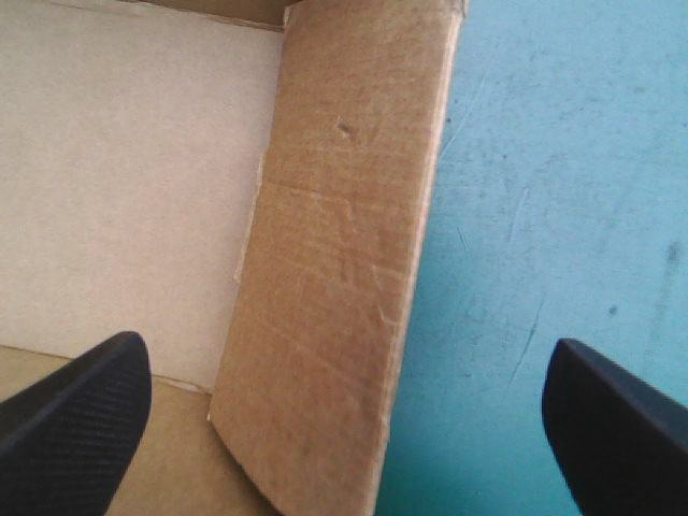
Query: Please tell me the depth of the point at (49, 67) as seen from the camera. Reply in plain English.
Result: Depth: 260mm.
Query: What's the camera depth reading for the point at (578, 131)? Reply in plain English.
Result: Maybe 247mm.
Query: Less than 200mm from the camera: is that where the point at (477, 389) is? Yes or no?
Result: No.
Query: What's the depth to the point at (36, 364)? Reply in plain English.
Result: 251mm from the camera.
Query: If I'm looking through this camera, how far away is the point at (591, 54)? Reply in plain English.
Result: 247mm.
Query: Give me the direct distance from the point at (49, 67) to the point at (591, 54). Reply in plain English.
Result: ~257mm
